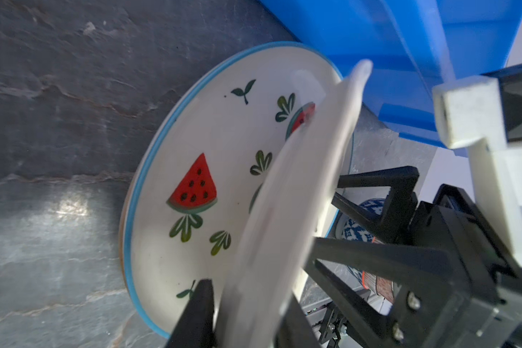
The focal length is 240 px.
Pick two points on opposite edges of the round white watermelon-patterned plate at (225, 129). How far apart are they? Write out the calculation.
True size ≈ 15.9 cm
Edges: (137, 310), (283, 42)
Apparent size = √((283 − 137)² + (310 − 42)²) = 305 px
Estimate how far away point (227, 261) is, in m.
0.193
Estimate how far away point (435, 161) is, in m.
0.634
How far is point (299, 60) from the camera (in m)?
0.161
